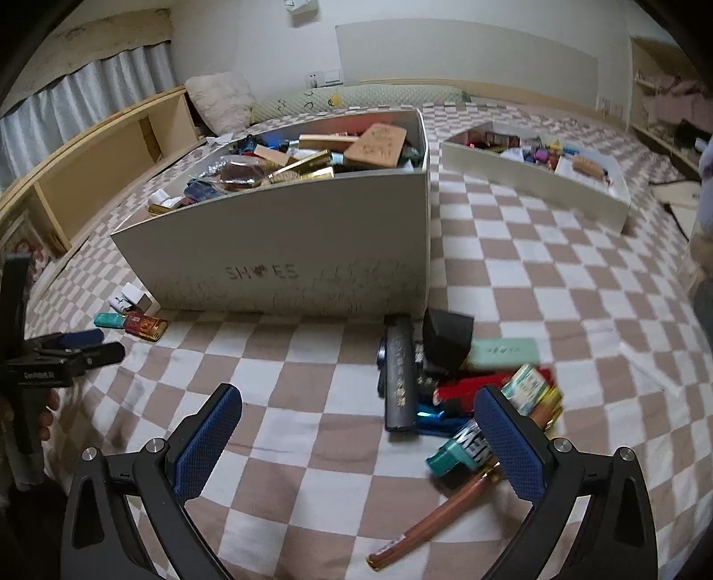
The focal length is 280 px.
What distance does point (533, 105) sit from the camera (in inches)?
28.14

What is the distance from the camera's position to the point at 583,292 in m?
0.188

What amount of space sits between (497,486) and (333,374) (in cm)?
12.5

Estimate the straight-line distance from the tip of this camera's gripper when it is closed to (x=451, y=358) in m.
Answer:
0.055

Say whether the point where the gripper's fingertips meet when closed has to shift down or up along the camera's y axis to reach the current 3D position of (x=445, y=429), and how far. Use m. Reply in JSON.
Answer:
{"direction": "down", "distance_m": 0.032}

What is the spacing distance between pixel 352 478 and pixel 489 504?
7.9 cm

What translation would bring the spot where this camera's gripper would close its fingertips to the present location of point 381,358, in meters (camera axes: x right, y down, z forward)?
(0.013, -0.004, 0.041)

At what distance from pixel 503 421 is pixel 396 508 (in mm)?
84

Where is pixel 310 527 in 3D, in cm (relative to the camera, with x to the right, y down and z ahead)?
(-2.6, 12.3, 11.4)

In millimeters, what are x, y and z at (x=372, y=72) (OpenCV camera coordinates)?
(56, -944, 808)

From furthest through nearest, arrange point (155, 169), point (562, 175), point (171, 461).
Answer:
point (155, 169)
point (562, 175)
point (171, 461)

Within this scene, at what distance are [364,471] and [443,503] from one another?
4.9 centimetres

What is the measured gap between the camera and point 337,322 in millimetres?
207

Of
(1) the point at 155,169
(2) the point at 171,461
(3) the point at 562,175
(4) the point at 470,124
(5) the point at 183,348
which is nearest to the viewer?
(2) the point at 171,461

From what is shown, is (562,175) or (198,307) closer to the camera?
(198,307)

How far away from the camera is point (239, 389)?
180 millimetres

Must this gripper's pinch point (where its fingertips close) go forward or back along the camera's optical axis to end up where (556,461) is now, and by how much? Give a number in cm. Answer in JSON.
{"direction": "back", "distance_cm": 7.5}

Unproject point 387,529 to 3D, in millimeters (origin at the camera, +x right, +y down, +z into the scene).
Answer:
(16, 118, 109)

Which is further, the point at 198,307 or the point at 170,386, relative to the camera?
the point at 198,307

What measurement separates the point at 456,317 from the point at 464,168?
1.034 ft

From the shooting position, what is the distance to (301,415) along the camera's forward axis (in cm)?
16.3

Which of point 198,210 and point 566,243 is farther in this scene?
point 566,243

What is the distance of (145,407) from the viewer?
6.99 inches

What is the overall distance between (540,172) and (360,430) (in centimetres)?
36.3

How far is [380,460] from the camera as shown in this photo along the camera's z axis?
138mm

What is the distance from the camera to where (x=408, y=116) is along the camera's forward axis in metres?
0.288

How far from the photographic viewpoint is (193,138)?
2.737 ft
